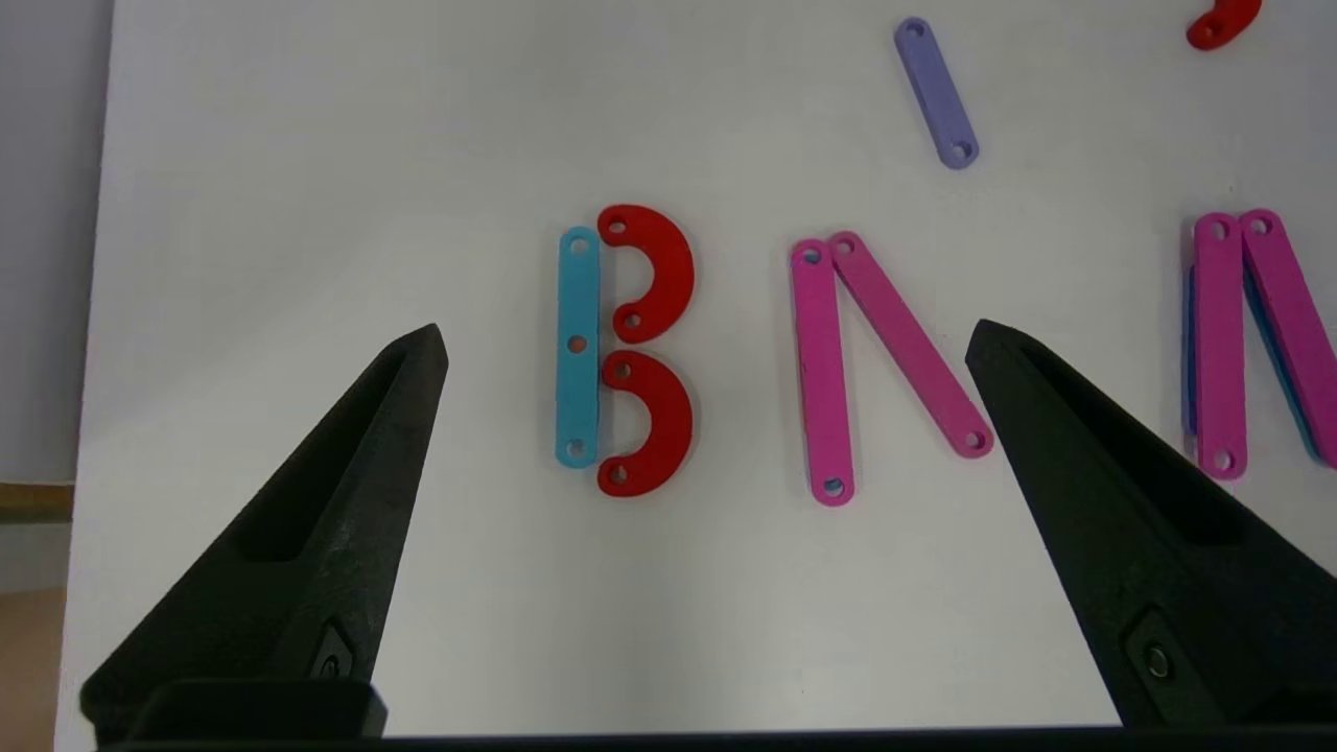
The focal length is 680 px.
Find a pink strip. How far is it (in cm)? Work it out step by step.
Pixel: (963, 426)
Opposite edges: (835, 235), (982, 456)
Size in pixels = √((982 - 835)² + (456 - 235)²) = 265 px
Real size ≈ 12.9 cm
Depth = focal length · real size / size in pixels = 680 · 12.9 / 265 = 33.1 cm
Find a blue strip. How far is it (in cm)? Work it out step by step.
Pixel: (578, 252)
Opposite edges: (575, 467), (580, 227)
Size in pixels = √((580 - 575)² + (467 - 227)²) = 240 px
Real size ≈ 12.0 cm
Depth = focal length · real size / size in pixels = 680 · 12.0 / 240 = 34.0 cm
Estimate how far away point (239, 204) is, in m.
0.371
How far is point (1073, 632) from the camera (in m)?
0.308
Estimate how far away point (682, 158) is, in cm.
35.9
